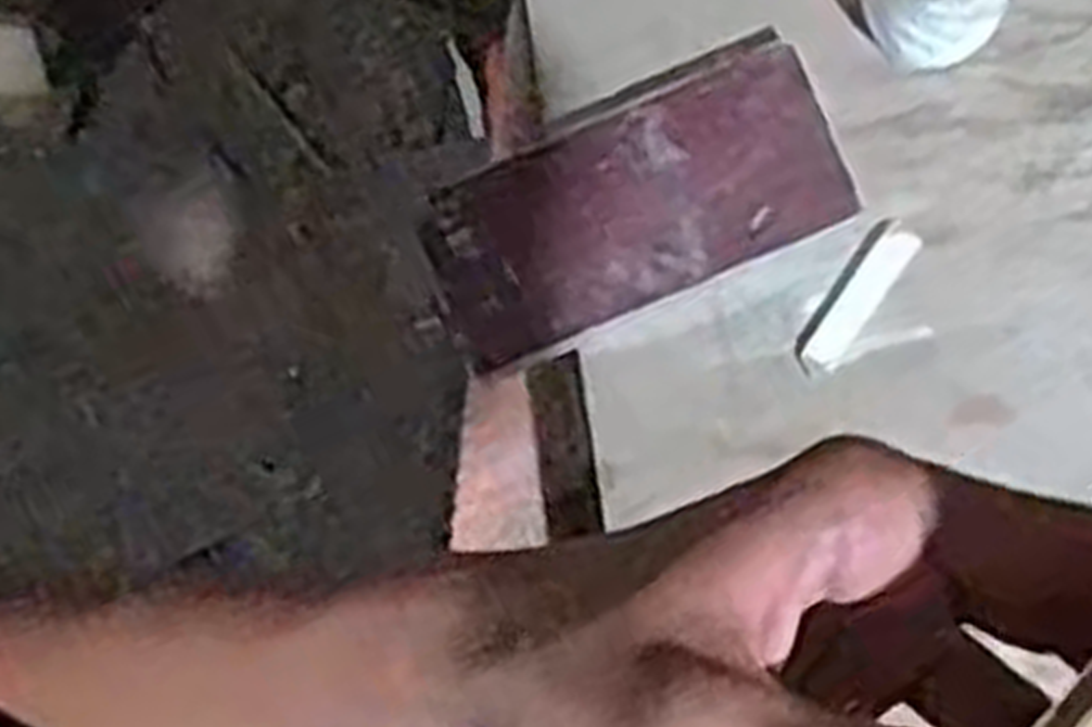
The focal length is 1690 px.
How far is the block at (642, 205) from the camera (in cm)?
77.1
